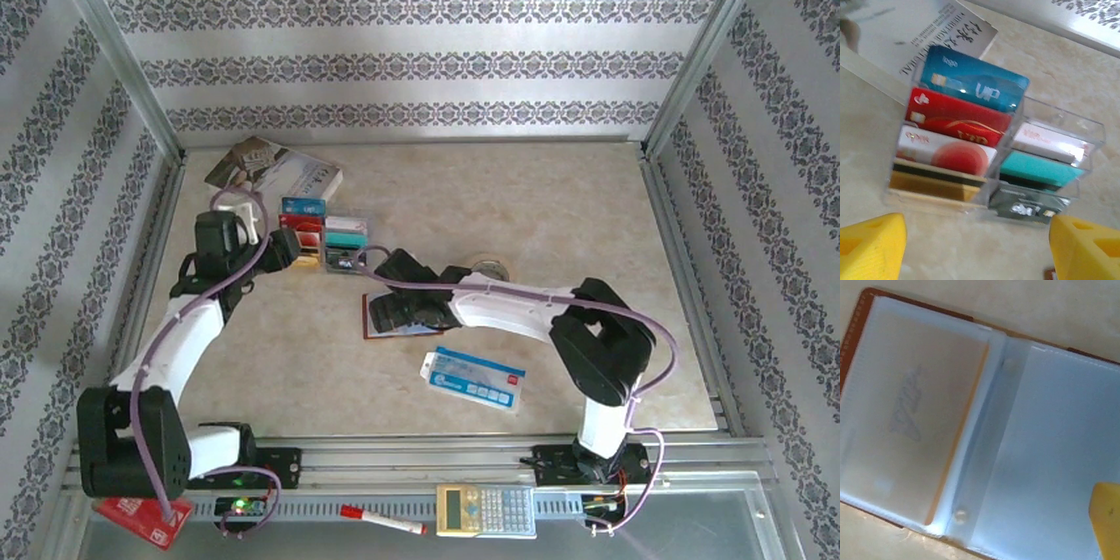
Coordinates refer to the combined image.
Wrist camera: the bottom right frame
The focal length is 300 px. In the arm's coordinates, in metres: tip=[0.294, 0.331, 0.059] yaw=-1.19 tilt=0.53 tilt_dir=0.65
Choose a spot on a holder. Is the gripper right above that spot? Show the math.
Holder: pixel (1081, 435)
Where the gripper would land: (972, 471)
Offset right in the image ~ 0.045 m
Offset up in the image ~ 0.016 m
Image right, in the arm's axes = (cos(yaw), sin(yaw)) = (cos(-1.19), sin(-1.19)) = (0.372, -0.928)
Image up, in the arm's axes = (-sin(yaw), cos(yaw)) = (0.928, 0.372)
Move = offset right * image right + offset up * image up = 0.045 * (0.372, -0.928) + 0.016 * (0.928, 0.372) = (0.032, -0.036) m
Target = tip + move = (0.294, 0.331) + (0.032, -0.036) = (0.326, 0.295) m
Length of the move = sqrt(0.032**2 + (-0.036)**2) = 0.048 m
Lined up (within 0.02 m)? 0.048 >= 0.02, so no
